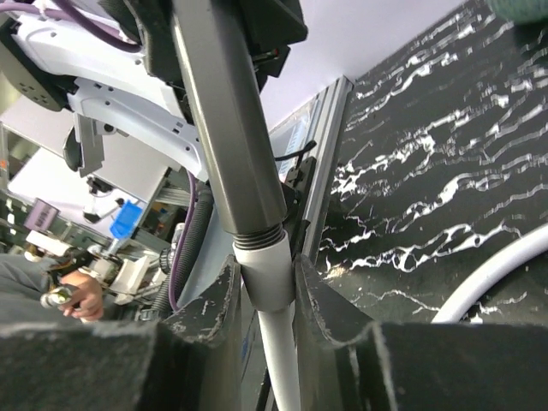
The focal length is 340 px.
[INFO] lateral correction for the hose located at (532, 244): Right.
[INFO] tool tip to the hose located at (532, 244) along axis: 4.6 cm.
